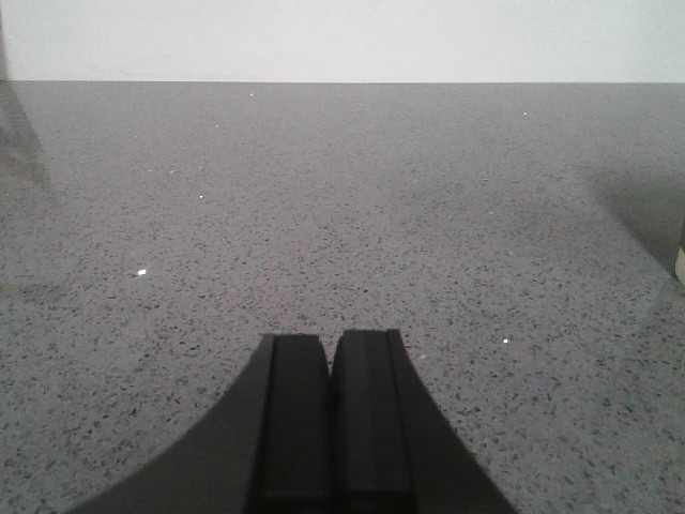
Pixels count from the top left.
> I want to know how far pixel (165, 179) is from the camera. Use cm. Round it.
43 centimetres
> I want to know how far pixel (116, 167) is from the camera. Use cm. Round it.
45 centimetres
> I want to know how far pixel (326, 231) is from the camera. Use cm. Round it.
36 centimetres
> I want to know how far pixel (149, 243) is from the camera. Use cm. Round it.
34 centimetres
> I want to know how far pixel (465, 142) is from the camera. Use cm. Round it.
48 centimetres
> I want to know how far pixel (306, 189) is from the camera. Use cm. Round it.
41 centimetres
> How far would I have to move to get from pixel (326, 231) to pixel (306, 189) in a straight line in cm? Round it.
7 centimetres
> I need to know if pixel (475, 56) is closer than 100 centimetres to the camera.
Yep
